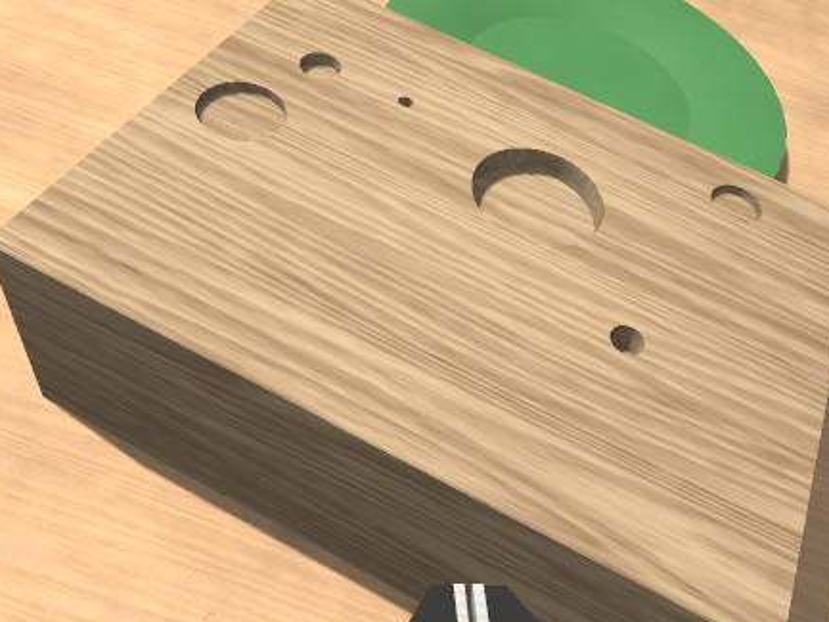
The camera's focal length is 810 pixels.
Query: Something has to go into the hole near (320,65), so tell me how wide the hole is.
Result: 1.4 centimeters
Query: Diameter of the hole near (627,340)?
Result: 1.0 centimeters
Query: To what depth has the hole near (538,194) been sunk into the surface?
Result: 0.9 centimeters
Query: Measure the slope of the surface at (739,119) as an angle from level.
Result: 10 deg
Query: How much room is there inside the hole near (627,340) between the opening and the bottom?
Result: 0.8 centimeters
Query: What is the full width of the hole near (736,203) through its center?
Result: 1.7 centimeters
